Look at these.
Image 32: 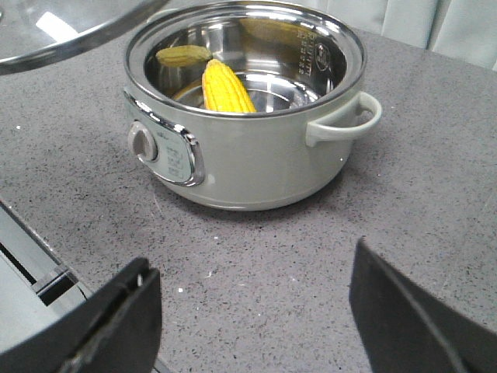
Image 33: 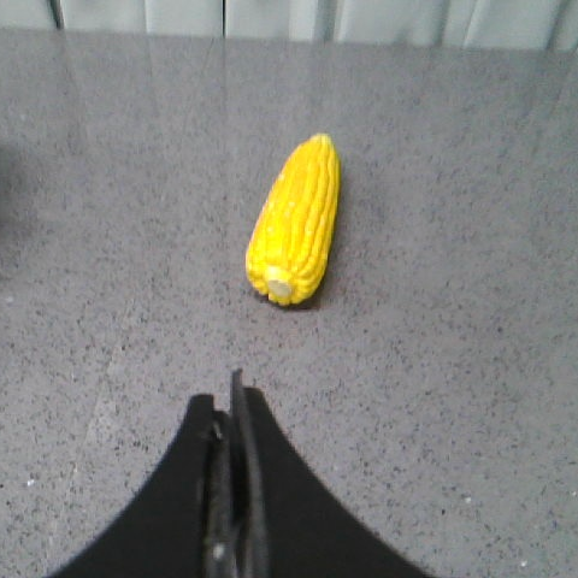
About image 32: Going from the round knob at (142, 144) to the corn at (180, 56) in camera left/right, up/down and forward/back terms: 2.0 cm to the right, 11.0 cm up and 9.1 cm forward.
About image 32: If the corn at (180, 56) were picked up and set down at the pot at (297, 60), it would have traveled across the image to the right.
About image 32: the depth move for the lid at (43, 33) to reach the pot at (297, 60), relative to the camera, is farther
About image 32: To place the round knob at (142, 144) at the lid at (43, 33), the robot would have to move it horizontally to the left in the image.
